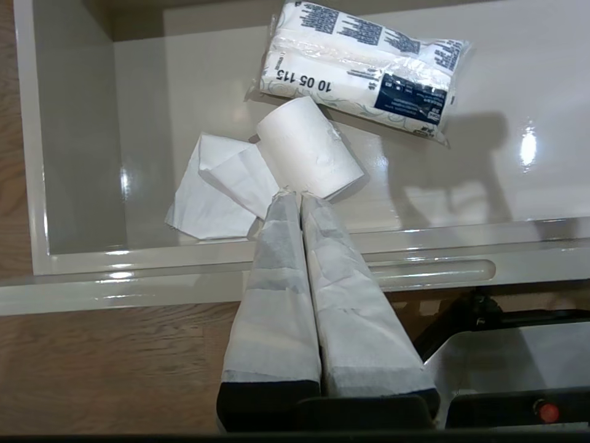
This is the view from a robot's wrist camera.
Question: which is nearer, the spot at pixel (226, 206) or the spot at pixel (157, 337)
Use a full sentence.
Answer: Comparing the spot at pixel (226, 206) with the spot at pixel (157, 337), the nearer to the camera is the spot at pixel (226, 206).

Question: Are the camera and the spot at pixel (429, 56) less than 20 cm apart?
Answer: no

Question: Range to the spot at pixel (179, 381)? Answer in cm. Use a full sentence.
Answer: The depth at the spot at pixel (179, 381) is 82.8 cm.

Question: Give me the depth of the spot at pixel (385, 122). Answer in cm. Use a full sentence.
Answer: The spot at pixel (385, 122) is at a depth of 42.6 cm.

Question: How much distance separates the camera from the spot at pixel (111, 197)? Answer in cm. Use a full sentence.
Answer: The range from the camera to the spot at pixel (111, 197) is 40.5 cm.

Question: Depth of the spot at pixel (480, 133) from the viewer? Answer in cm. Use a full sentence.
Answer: Along the camera's viewing axis, the spot at pixel (480, 133) is 45.2 cm out.

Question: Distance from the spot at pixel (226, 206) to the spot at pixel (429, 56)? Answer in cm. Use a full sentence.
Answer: The vector from the spot at pixel (429, 56) to the spot at pixel (226, 206) has a length of 25.7 cm.

